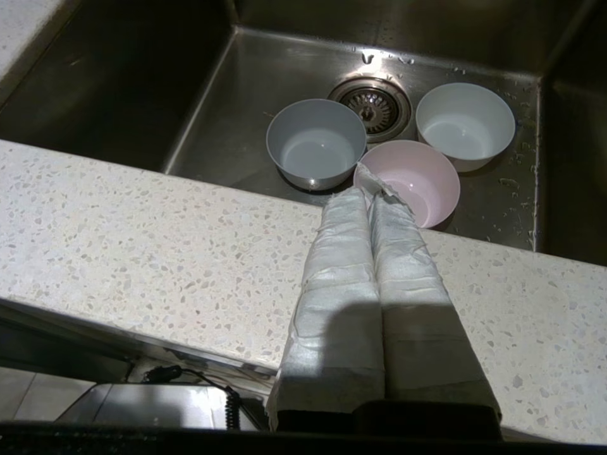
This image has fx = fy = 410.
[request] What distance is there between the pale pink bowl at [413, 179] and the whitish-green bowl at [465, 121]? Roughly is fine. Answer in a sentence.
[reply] The distance separating the pale pink bowl at [413, 179] and the whitish-green bowl at [465, 121] is roughly 5 inches.
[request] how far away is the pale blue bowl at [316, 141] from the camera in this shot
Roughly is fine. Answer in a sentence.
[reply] The pale blue bowl at [316, 141] has a depth from the camera of 21 inches.
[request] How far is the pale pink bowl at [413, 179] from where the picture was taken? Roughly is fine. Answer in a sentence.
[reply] The pale pink bowl at [413, 179] sits 19 inches from the camera.
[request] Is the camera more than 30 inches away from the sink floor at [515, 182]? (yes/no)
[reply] no
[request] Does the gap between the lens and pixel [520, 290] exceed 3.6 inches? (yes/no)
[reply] yes
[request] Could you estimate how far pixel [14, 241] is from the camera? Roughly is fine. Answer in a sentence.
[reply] Pixel [14, 241] is at a depth of 10 inches.
